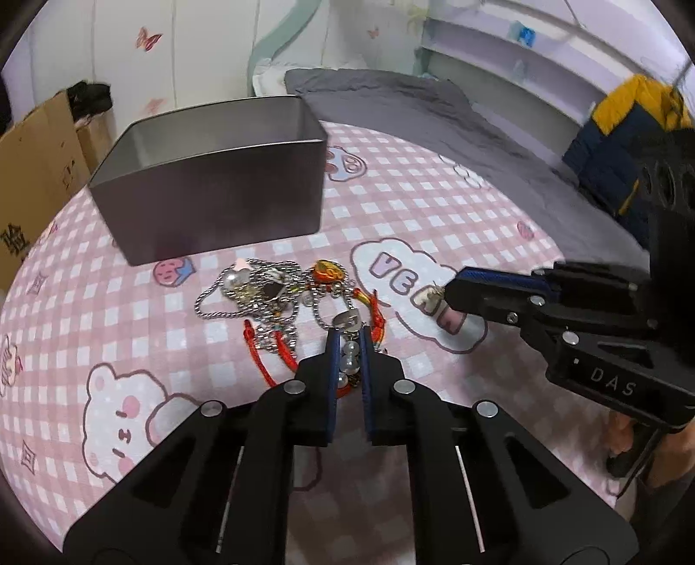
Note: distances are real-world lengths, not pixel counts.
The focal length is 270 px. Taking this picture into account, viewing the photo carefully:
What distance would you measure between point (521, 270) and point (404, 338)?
0.126 meters

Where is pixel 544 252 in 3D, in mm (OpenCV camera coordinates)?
(190, -15, 211)

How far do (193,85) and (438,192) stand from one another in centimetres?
129.8

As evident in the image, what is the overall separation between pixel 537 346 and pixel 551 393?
0.086 meters

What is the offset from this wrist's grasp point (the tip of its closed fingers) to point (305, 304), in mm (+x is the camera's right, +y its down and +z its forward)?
(-23, -15, 12)

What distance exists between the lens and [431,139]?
31.79 inches

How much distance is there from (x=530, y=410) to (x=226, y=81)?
1.481m

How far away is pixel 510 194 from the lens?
677mm

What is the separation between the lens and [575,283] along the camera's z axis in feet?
0.348

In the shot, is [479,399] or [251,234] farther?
[251,234]

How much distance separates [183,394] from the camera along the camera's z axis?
100mm

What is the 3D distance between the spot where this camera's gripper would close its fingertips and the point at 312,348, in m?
0.019

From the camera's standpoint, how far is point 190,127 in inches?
6.38

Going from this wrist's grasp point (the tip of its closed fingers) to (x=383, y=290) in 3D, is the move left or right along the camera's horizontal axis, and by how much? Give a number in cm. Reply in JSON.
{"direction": "right", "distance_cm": 2.0}

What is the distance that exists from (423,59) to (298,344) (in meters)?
2.014

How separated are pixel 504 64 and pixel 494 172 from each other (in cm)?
95.4

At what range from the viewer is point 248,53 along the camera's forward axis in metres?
0.911

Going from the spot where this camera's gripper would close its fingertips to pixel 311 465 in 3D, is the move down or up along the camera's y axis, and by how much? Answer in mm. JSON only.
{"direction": "down", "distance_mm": 50}

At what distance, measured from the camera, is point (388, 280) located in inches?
6.35

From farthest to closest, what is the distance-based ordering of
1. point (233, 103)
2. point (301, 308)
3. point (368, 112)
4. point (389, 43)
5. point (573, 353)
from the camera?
1. point (389, 43)
2. point (368, 112)
3. point (233, 103)
4. point (301, 308)
5. point (573, 353)

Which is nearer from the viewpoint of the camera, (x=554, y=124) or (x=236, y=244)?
(x=236, y=244)

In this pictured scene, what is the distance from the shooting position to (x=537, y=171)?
0.811 m

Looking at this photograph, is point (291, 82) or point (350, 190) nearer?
point (350, 190)

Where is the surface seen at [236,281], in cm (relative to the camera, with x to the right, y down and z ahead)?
(-6.0, 0.7, 13.4)

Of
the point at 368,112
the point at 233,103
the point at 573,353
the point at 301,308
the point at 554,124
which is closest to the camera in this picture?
the point at 573,353

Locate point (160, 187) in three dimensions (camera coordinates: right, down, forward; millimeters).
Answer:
(-97, -41, 109)

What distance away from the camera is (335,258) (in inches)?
6.51
